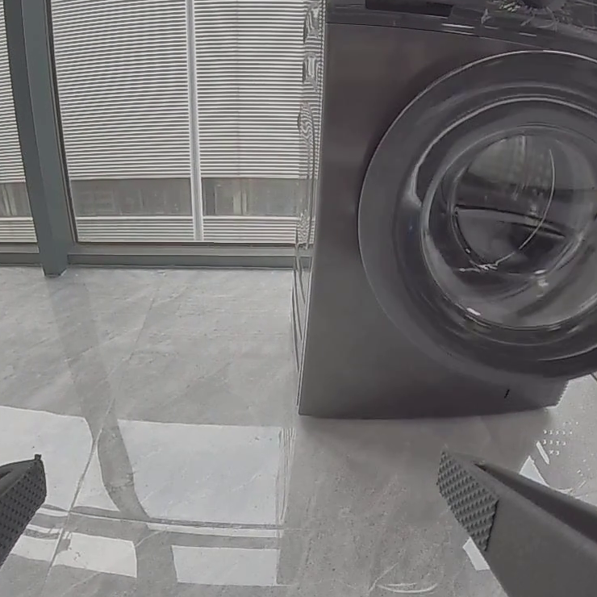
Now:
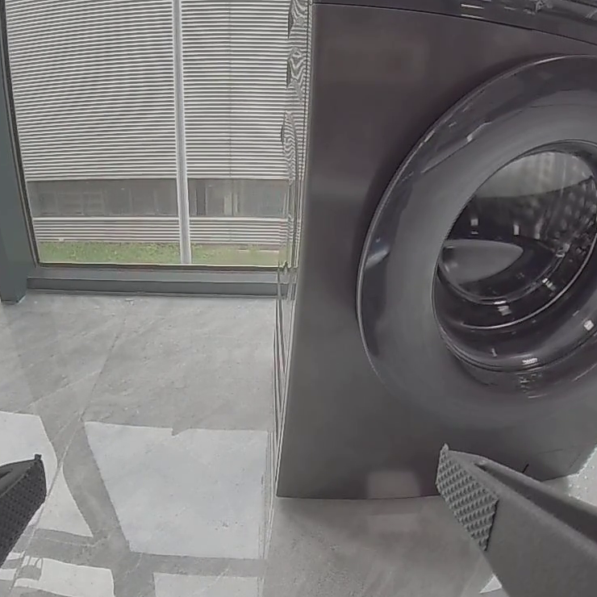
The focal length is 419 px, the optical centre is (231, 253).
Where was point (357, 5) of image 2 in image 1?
[356, 24]
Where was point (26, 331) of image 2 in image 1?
[70, 298]
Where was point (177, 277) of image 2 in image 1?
[203, 251]
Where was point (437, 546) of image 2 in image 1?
[434, 456]
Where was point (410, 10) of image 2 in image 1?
[391, 26]
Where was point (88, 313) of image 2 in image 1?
[125, 282]
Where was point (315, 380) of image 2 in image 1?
[329, 302]
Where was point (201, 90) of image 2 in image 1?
[225, 86]
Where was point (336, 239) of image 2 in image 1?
[343, 188]
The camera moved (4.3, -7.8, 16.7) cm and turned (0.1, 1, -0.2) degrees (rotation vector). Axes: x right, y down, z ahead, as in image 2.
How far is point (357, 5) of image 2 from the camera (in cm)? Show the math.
Same point in image 1: (356, 24)
Lens distortion: too large to triangulate
Estimated depth ≈ 32.6 cm
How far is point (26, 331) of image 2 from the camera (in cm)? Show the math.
Same point in image 1: (70, 298)
Lens distortion: too large to triangulate
Estimated depth ≈ 107.5 cm
